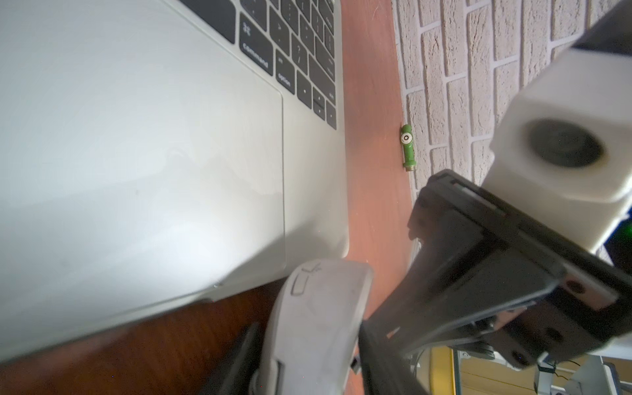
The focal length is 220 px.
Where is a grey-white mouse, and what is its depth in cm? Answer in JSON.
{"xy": [318, 325], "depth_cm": 7.9}
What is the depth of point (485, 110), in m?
0.514
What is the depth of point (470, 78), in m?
0.510
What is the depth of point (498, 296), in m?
0.101
